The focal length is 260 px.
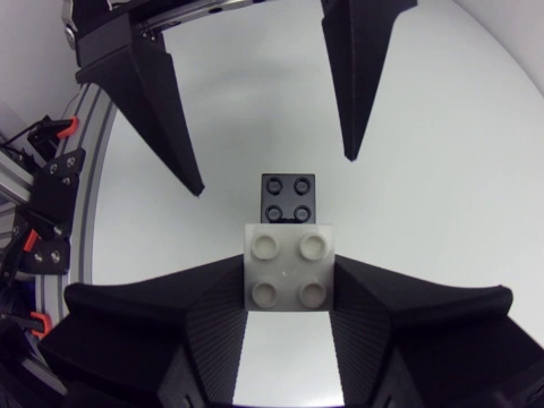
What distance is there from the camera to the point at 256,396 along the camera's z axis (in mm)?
188

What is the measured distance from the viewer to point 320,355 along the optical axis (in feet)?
0.652

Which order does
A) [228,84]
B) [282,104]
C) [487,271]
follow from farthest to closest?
[228,84]
[282,104]
[487,271]

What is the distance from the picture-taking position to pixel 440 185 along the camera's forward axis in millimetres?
247

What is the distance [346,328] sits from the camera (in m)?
0.070

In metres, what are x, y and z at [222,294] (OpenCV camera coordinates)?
(-0.014, 0.025, 0.068)

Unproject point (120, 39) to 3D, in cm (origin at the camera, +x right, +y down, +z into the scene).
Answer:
(-6.0, -6.1, 7.1)

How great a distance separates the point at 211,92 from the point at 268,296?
31.4cm

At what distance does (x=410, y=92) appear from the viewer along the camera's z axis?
0.302 meters

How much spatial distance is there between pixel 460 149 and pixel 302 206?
0.262 m

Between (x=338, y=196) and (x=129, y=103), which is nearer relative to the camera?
(x=129, y=103)

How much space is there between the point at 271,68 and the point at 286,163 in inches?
6.50

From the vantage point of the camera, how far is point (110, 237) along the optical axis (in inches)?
10.19

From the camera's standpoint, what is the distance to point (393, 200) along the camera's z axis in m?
0.246

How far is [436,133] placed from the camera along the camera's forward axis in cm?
27.3

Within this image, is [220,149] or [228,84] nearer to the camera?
[220,149]

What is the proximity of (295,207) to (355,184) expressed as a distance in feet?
0.438

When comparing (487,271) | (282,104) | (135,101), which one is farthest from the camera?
(282,104)

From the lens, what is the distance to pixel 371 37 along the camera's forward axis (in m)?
0.076

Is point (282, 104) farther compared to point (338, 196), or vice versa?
point (282, 104)

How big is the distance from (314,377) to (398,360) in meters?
0.203

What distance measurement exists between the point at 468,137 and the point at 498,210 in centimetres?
10.8

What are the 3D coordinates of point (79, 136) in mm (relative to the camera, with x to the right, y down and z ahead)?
(-269, -88, 276)
